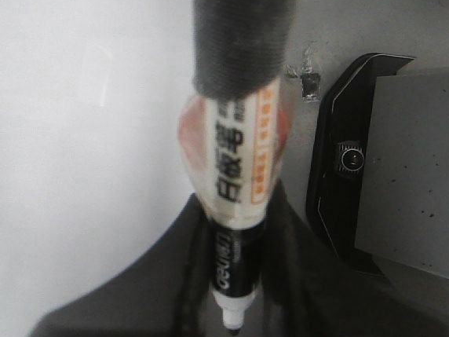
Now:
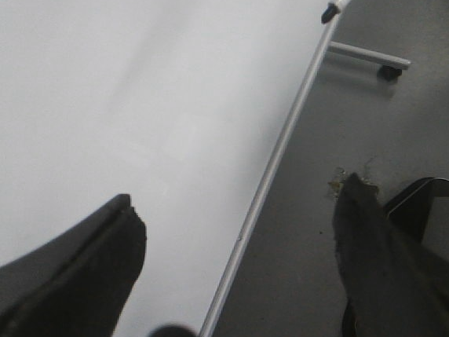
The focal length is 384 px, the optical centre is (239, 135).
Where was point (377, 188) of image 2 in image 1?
[318, 75]
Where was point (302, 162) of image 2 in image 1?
hidden
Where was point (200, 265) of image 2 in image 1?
hidden
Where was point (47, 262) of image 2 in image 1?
on the gripper
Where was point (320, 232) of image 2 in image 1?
hidden
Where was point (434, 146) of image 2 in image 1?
[369, 18]
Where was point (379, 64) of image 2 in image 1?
out of view
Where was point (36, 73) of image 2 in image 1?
out of view
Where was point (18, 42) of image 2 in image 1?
out of view
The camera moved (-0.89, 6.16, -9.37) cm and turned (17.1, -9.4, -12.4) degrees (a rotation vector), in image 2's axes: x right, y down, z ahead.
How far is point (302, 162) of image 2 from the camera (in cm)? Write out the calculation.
In image 1: hidden, so can't triangulate
Depth ≈ 114.8 cm
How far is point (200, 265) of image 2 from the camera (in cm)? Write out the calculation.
In image 1: hidden, so can't triangulate
Depth ≈ 39.3 cm
